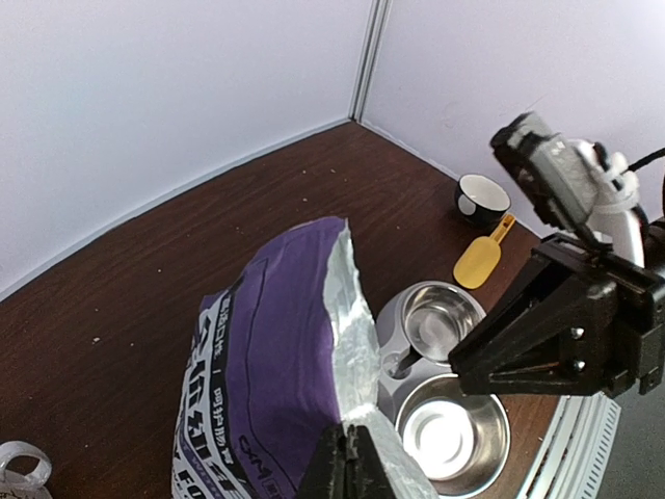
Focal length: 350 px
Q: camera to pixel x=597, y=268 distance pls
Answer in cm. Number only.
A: 14
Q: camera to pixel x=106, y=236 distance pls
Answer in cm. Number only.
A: 49
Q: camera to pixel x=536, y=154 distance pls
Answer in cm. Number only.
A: 12
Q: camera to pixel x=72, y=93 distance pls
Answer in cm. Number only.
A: 34
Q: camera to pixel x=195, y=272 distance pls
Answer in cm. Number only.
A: 48
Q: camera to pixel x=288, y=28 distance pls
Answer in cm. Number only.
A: 56
